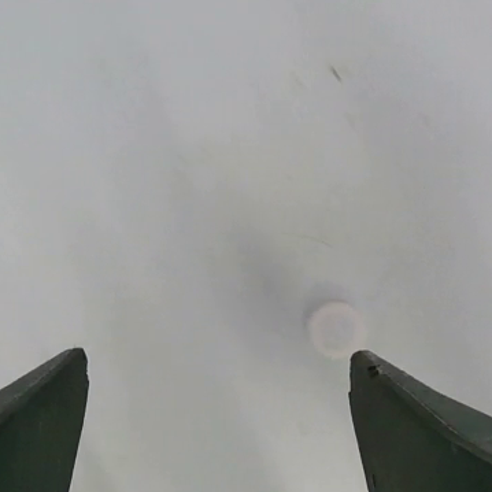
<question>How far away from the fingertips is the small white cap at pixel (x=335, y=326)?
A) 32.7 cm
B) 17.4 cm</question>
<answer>B</answer>
